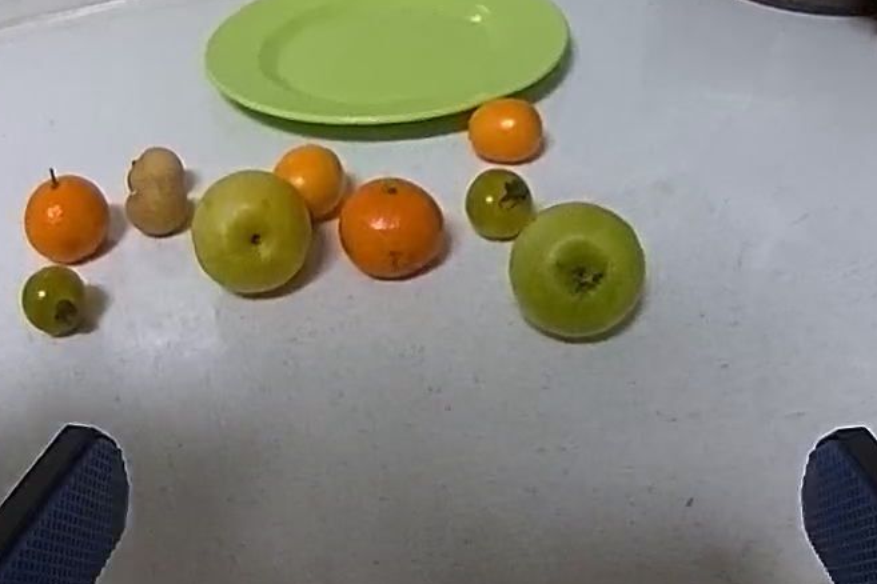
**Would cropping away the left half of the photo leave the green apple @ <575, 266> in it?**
yes

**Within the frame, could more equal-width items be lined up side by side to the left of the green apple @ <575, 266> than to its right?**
yes

